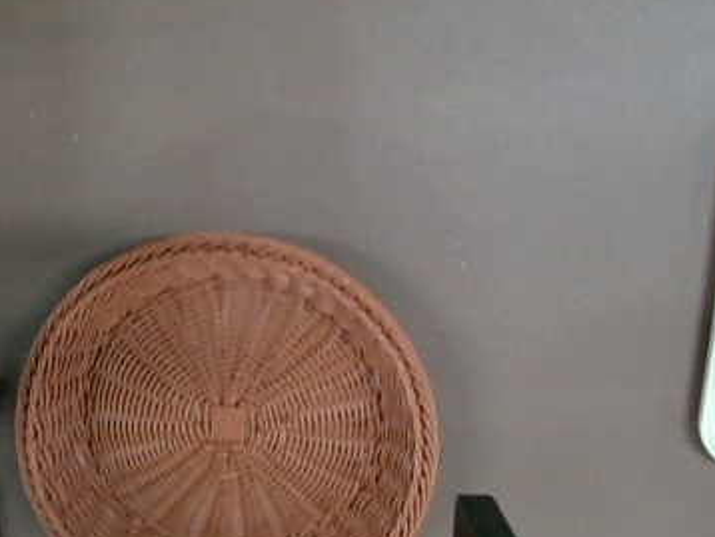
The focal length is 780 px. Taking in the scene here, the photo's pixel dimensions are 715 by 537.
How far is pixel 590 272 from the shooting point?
56.8 centimetres

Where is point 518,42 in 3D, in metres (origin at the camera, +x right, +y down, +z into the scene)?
(0.109, -0.154, 0.537)

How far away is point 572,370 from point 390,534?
177mm

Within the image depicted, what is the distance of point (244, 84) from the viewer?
21.11 inches

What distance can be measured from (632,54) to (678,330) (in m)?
0.198

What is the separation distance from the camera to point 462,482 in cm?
59.5

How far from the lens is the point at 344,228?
55.7 cm

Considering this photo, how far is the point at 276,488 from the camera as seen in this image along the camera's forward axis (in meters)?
0.577

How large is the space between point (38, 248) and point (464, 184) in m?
0.312

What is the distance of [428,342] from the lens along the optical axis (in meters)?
0.574

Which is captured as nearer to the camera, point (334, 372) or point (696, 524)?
point (334, 372)

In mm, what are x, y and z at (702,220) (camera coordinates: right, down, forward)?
(240, -34, 563)

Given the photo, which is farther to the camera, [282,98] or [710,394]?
[710,394]

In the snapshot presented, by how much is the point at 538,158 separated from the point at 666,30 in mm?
118

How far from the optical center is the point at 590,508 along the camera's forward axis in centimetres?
60.2

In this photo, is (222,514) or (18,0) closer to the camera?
(18,0)

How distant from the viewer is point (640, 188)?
55.7 centimetres

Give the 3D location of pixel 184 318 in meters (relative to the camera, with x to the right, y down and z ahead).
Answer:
(-0.125, 0.036, 0.550)

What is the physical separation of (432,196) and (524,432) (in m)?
0.189

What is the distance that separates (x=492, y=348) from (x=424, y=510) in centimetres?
12.5

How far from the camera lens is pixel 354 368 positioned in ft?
1.837
